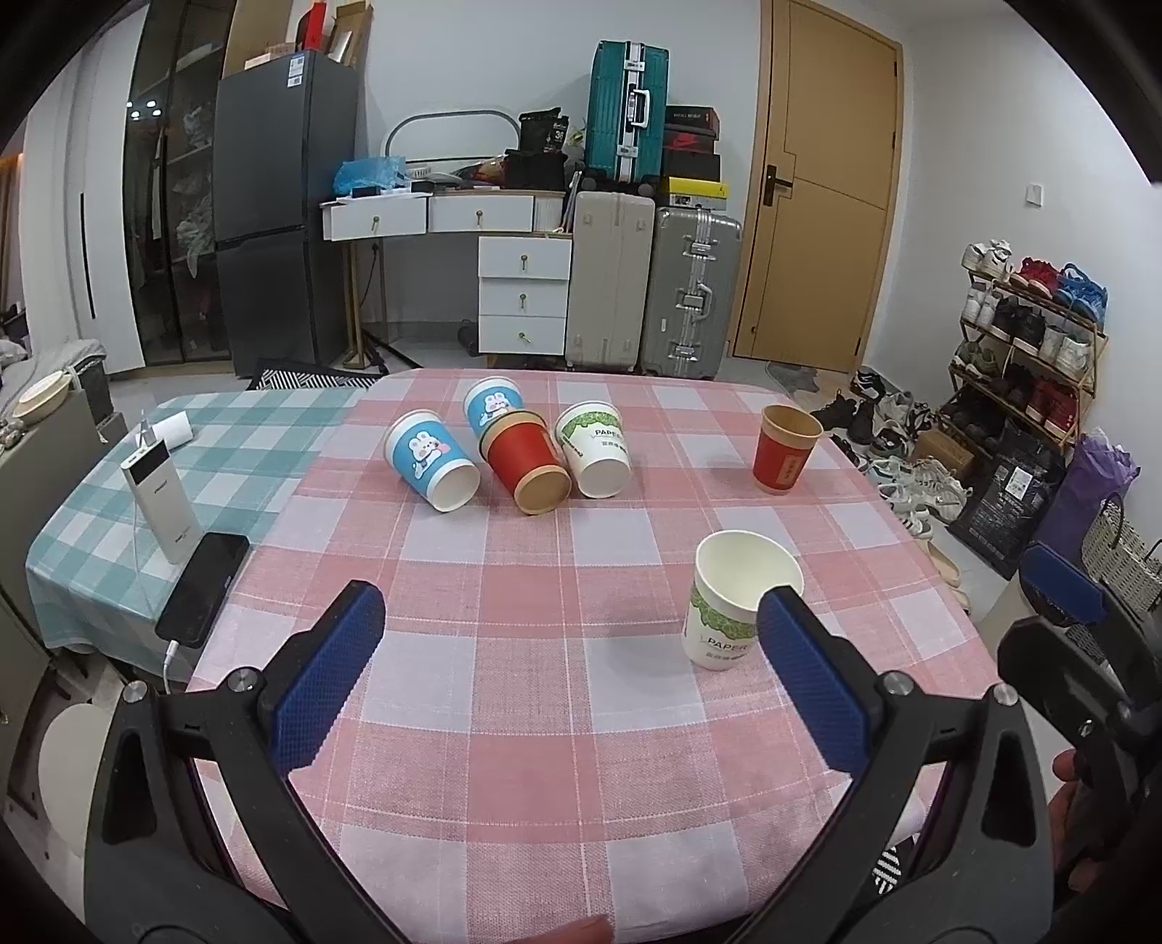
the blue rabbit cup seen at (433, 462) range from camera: 388 millimetres
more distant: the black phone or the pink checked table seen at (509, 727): the black phone
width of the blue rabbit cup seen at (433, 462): 61 millimetres
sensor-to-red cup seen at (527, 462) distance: 403 millimetres
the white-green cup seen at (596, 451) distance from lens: 425 millimetres
